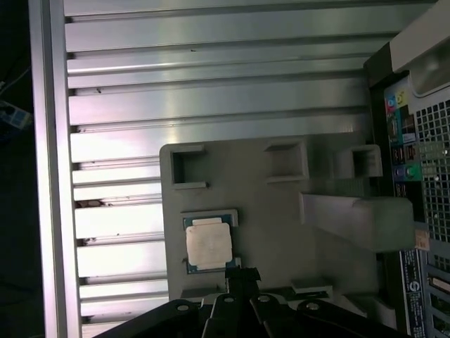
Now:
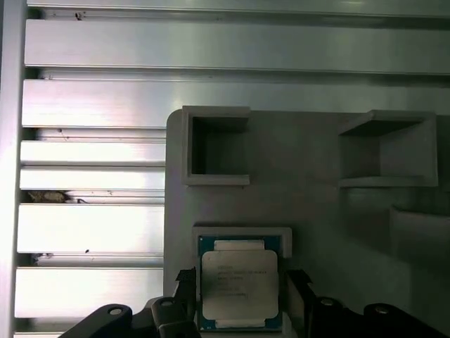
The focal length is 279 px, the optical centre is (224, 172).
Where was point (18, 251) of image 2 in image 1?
[77, 237]
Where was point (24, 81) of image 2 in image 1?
[71, 134]
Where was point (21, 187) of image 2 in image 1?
[74, 199]
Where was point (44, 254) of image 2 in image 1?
[91, 239]
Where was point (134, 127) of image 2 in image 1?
[139, 157]
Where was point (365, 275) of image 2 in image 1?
[286, 234]
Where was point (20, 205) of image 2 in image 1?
[75, 210]
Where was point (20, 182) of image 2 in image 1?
[73, 196]
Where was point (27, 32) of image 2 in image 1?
[70, 104]
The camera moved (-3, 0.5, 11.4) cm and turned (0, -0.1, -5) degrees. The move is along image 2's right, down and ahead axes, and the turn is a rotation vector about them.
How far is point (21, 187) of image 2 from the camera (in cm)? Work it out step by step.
Match in image 1: (74, 199)
Lens distortion: small
With the camera's turn undone = (74, 199) rotated by (0, 0.1, 5) degrees = (73, 186)
Disparity in x = 73 - 21 = 52 px
Pixels from centre = 73 - 224 = -151 px
Depth = (focal length * move right - pixels from centre * move ahead) / disparity = (279 * (-3) - (-151) * 11.4) / 52 = (-837 - (-1721.4)) / 52 = 884.4 / 52 = 17.0 cm
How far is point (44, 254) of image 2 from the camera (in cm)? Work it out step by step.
Match in image 1: (91, 239)
Lens distortion: small
With the camera's turn undone = (91, 239) rotated by (0, 0.1, 5) degrees = (86, 227)
Disparity in x = 86 - 44 = 42 px
Pixels from centre = 86 - 224 = -138 px
Depth = (focal length * move right - pixels from centre * move ahead) / disparity = (279 * (-3) - (-138) * 11.4) / 42 = (-837 - (-1573.2)) / 42 = 736.2 / 42 = 17.5 cm
